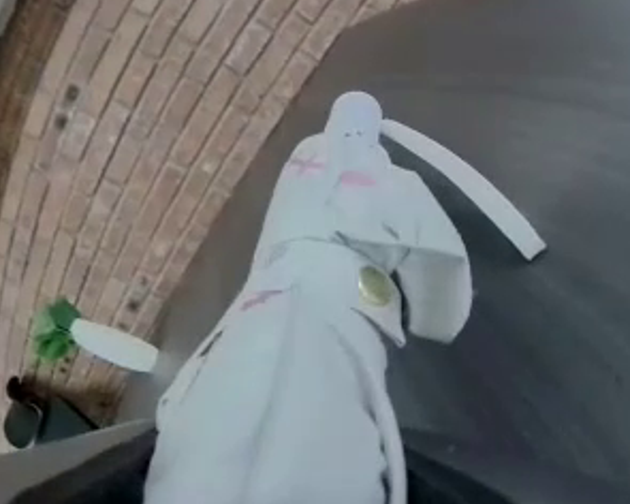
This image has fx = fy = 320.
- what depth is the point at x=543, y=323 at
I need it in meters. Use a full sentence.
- The point at x=543, y=323 has a depth from the camera of 0.13 m.
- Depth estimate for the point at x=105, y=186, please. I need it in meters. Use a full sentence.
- The estimated depth of the point at x=105, y=186 from the camera is 0.67 m.
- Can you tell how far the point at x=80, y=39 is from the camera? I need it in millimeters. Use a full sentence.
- From the lens, the point at x=80, y=39 is about 514 mm away.
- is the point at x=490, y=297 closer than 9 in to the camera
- yes
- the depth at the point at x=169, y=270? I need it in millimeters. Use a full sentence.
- The estimated depth of the point at x=169, y=270 from the camera is 816 mm.
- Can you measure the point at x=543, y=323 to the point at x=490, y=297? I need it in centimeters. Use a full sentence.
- The point at x=543, y=323 and the point at x=490, y=297 are 3 cm apart.
